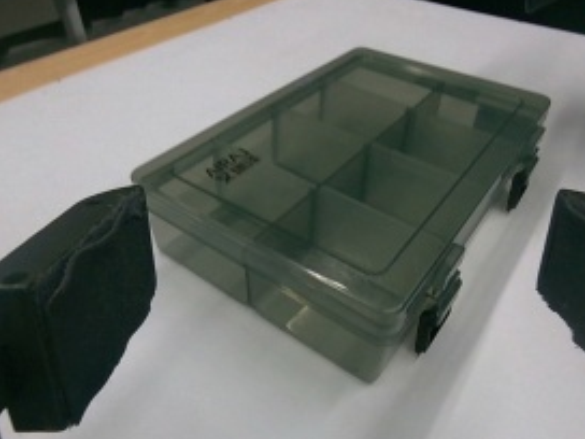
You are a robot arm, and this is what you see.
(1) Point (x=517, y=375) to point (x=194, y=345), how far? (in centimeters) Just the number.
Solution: 13.5
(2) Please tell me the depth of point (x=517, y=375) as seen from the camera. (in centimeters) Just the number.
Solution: 18.6
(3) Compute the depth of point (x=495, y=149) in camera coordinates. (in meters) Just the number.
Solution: 0.225
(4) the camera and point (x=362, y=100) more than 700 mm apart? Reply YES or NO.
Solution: NO
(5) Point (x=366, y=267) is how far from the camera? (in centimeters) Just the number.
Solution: 16.6
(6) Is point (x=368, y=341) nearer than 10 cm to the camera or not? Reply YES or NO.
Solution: NO
